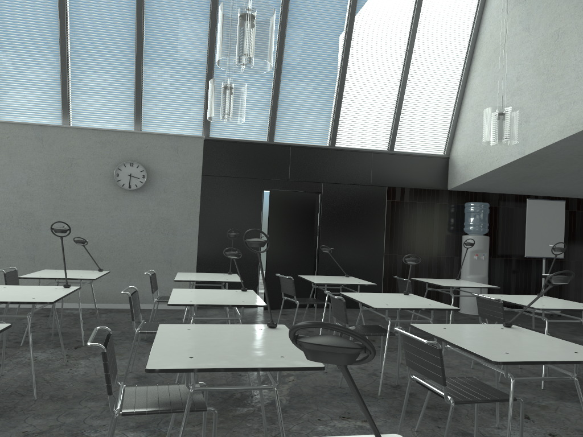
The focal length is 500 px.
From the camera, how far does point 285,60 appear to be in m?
7.51

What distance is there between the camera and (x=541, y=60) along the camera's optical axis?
249 inches

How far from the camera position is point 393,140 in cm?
814

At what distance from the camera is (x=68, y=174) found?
23.0 feet

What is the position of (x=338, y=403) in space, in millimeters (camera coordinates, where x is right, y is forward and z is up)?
(331, 3560, -1307)

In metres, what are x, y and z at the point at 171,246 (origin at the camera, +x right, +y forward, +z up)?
(-1.73, 7.27, -0.41)

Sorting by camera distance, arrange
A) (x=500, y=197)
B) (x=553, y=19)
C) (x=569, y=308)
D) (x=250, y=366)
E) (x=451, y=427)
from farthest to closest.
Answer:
(x=500, y=197)
(x=553, y=19)
(x=569, y=308)
(x=451, y=427)
(x=250, y=366)

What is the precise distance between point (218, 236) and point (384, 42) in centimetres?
386

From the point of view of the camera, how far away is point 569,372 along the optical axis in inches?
98.0

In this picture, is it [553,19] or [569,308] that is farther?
[553,19]

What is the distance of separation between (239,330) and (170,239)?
4.83m

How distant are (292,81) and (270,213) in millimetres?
2022

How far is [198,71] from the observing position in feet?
24.1

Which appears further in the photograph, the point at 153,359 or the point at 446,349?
the point at 446,349

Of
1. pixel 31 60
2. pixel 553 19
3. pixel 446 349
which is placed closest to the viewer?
pixel 446 349

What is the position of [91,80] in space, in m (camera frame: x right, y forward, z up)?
(-2.81, 7.10, 1.94)

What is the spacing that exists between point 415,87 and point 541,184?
8.22 ft

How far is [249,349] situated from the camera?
2271mm

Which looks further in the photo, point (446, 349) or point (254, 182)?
point (254, 182)

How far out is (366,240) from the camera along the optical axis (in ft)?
26.5

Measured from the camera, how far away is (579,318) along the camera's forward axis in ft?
14.1

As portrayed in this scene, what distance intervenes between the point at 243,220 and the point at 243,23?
4764mm

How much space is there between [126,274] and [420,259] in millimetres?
4537
